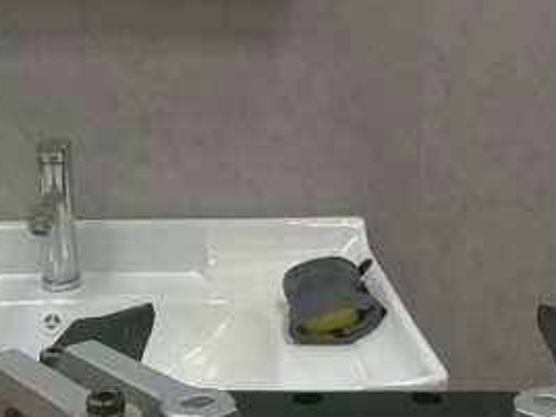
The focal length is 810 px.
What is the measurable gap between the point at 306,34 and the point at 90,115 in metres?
0.31

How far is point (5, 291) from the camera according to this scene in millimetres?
1067

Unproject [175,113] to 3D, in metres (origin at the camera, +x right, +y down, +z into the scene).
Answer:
(-0.139, -0.131, 1.107)

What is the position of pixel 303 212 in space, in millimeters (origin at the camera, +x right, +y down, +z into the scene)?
(38, 4, 1155)

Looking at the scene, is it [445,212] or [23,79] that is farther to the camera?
[445,212]

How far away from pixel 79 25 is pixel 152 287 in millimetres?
358

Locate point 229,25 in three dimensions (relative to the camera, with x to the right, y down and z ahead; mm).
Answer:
(-65, -247, 1084)

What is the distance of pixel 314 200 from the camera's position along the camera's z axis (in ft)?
3.78

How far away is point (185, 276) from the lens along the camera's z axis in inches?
43.72

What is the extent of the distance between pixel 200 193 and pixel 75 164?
173 mm

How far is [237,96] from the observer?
1109 mm

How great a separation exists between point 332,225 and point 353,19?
0.934 ft

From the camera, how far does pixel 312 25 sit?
109.4cm

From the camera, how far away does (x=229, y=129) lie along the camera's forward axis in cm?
111.9

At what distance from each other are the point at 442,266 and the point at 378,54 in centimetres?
32.5

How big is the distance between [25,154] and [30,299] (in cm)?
19.8

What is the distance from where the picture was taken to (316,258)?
43.43 inches

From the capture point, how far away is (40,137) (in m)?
1.10

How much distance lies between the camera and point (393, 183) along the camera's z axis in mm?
1156
